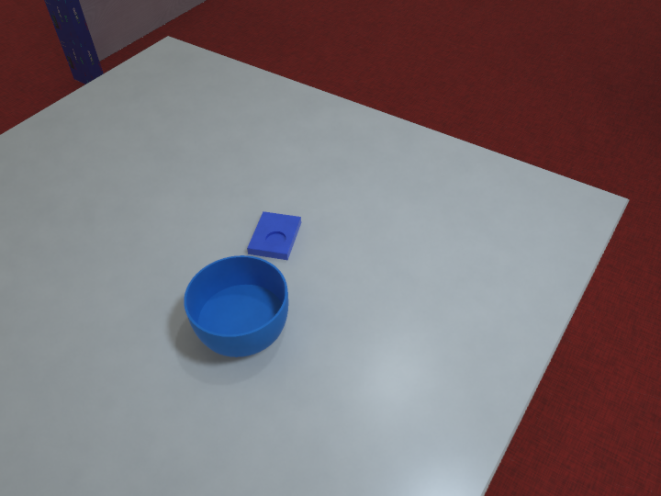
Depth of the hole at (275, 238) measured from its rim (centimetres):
0.4cm
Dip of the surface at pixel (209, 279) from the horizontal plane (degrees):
86 degrees
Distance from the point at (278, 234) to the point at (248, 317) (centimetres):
12.3cm
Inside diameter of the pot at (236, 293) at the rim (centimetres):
10.0cm
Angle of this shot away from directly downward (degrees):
43 degrees
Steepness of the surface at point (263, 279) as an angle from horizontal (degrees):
80 degrees
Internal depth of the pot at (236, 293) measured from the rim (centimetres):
4.1cm
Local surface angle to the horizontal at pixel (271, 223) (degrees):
0 degrees
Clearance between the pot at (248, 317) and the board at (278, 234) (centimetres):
4.2cm
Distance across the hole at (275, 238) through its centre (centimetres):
2.4cm
